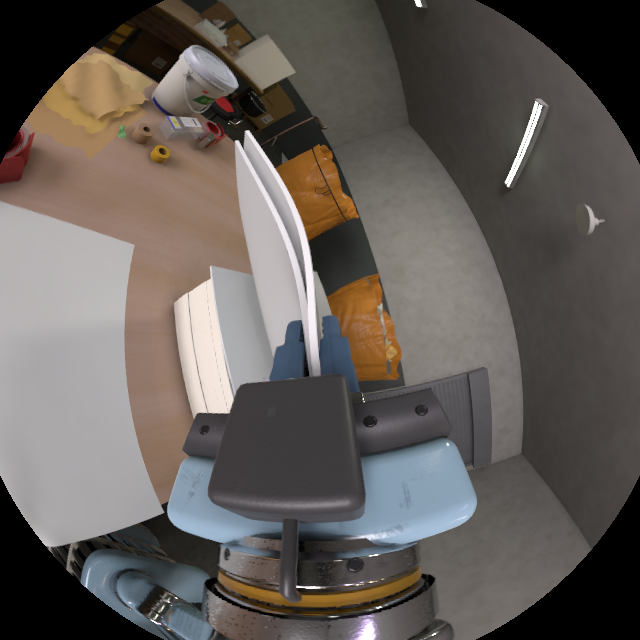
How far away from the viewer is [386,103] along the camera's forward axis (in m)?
2.66

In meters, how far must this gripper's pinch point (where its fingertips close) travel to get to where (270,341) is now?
0.18

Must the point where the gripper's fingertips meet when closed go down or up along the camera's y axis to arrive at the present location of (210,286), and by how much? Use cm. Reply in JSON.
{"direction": "up", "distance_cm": 7.0}

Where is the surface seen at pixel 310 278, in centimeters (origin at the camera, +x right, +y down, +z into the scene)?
(-0.6, -2.4, 12.4)

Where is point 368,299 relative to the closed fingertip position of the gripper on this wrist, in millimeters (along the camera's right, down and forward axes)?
(323, -145, 1228)

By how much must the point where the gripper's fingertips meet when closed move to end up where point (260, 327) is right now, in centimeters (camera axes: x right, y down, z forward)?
(-11.9, 0.5, 27.4)

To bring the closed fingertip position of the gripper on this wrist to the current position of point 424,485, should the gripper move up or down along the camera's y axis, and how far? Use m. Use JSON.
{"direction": "down", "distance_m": 0.033}

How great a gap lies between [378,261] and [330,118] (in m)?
3.32

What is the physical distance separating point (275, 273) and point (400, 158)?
15.642 ft

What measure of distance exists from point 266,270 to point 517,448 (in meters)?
4.50

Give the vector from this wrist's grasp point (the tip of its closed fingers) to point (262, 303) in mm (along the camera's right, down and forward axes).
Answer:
(-79, -34, 141)

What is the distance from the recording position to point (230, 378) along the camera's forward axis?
1.064 feet

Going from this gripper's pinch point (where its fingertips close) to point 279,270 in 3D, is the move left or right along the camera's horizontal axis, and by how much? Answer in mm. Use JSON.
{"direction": "left", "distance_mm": 33}

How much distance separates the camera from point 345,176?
3.73m

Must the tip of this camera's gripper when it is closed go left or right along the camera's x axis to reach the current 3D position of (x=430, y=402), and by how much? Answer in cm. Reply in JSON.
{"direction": "right", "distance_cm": 4.1}

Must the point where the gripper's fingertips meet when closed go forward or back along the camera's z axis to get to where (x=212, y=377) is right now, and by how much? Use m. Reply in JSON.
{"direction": "forward", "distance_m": 0.179}

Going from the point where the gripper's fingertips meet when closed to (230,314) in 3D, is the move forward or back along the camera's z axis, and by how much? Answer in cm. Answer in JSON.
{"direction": "forward", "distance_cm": 20.2}

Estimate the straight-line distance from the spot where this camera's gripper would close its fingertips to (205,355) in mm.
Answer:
281

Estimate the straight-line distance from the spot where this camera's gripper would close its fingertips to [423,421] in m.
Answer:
0.11

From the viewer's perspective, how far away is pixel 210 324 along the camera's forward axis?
0.34 meters
